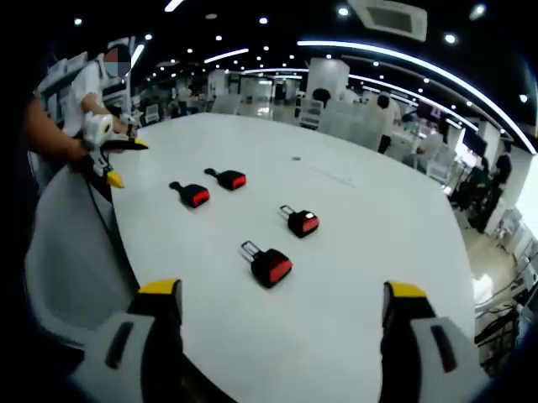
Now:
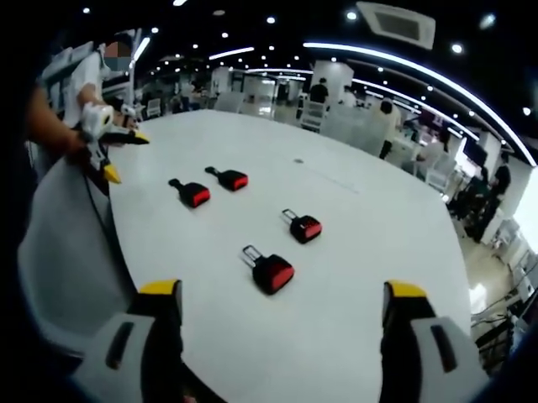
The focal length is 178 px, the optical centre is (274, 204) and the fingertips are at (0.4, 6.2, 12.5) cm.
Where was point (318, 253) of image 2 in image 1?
[316, 248]
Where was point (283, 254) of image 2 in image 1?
[281, 249]
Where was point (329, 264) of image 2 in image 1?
[327, 256]
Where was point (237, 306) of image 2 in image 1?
[237, 299]
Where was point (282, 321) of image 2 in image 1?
[282, 313]
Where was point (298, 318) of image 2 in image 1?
[296, 310]
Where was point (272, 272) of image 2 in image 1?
[270, 266]
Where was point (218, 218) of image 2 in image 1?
[218, 217]
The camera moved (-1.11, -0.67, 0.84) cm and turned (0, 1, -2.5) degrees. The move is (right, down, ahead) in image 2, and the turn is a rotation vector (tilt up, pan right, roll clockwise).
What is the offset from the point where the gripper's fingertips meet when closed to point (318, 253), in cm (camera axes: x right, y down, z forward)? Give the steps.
In image 1: (316, 248)
Lens distortion: small
Without the rotation = (316, 248) rotated by (0, -1, 2.5) degrees = (311, 250)
Parallax in x = 311 - 318 = -7 px, too small to triangulate
Estimated depth ≈ 30.3 cm
Right of the camera ≈ 7.8 cm
Down from the camera ≈ 8.9 cm
From the fingertips = (right, down, depth) - fingertips = (7.8, 8.9, 30.3) - (0.4, 6.2, 12.5) = (7.4, 2.7, 17.8) cm
Is that point where the fingertips would close? no
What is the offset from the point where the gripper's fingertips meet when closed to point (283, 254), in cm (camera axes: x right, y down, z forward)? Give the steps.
In image 1: (281, 249)
Lens distortion: small
Without the rotation = (281, 249) rotated by (0, -1, 2.5) degrees = (276, 249)
Parallax in x = 276 - 283 = -7 px, too small to triangulate
Estimated depth ≈ 29.2 cm
Right of the camera ≈ 1.6 cm
Down from the camera ≈ 8.5 cm
From the fingertips = (right, down, depth) - fingertips = (1.6, 8.5, 29.2) - (0.4, 6.2, 12.5) = (1.2, 2.3, 16.7) cm
Is that point where the fingertips would close? no
